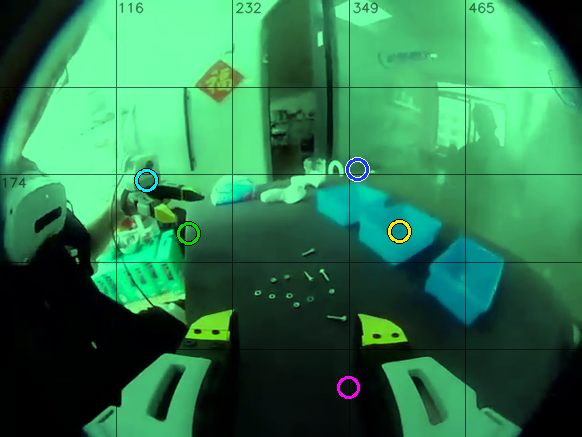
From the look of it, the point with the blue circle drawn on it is 83.4cm from the camera.
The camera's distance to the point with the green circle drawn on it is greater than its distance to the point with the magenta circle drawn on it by 28.9cm.
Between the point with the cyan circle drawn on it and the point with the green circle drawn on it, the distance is 18.5cm.
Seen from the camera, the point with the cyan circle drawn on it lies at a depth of 28.6cm.
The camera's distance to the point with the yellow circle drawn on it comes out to 41.2cm.
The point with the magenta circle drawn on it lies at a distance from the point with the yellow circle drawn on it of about 35.9cm.
